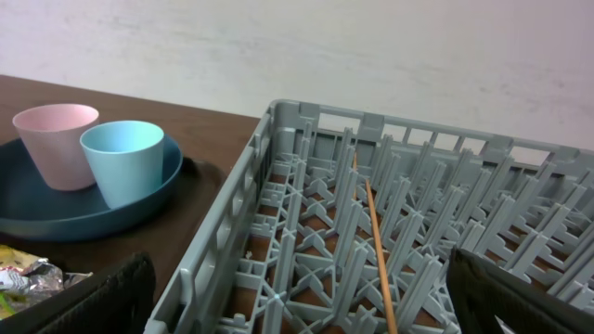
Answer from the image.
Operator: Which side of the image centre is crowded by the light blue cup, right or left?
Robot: Left
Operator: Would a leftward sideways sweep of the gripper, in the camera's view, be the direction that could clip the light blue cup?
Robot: Yes
